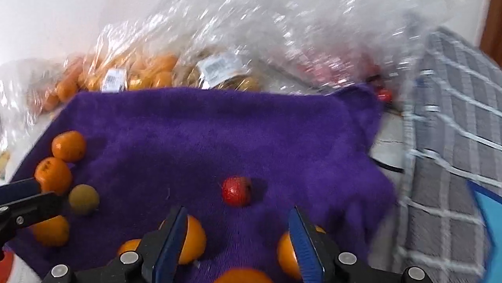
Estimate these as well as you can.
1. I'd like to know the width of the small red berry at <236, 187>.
I'd say 2.1 cm.
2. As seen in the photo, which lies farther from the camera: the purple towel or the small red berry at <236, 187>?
The purple towel sits farther back.
